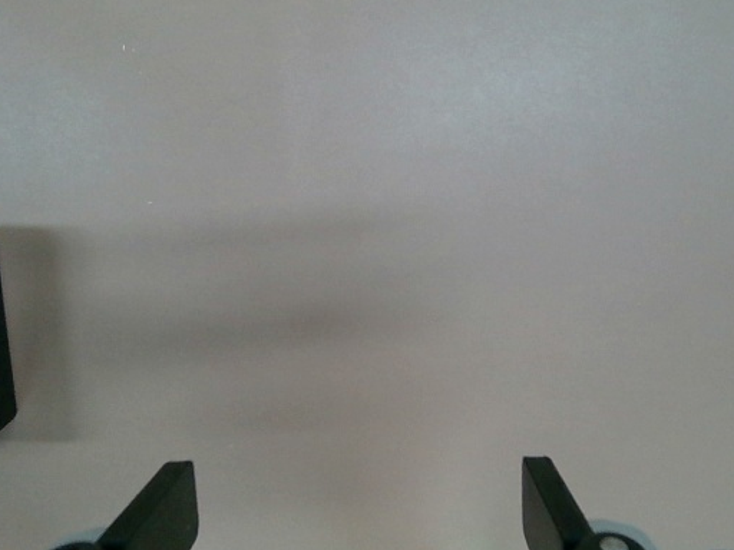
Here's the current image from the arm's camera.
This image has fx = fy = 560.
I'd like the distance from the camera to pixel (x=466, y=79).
It's about 53.8 cm away.
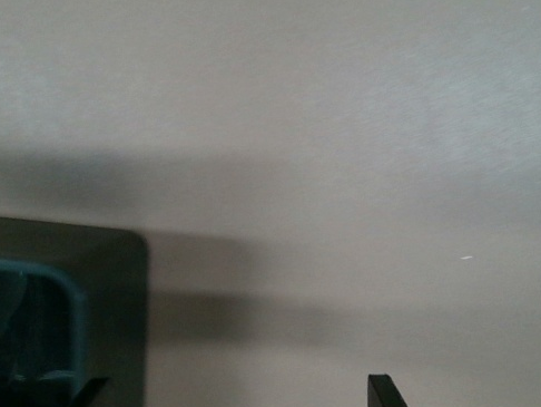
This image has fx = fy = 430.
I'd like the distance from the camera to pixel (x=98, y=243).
It's about 19.2 cm away.
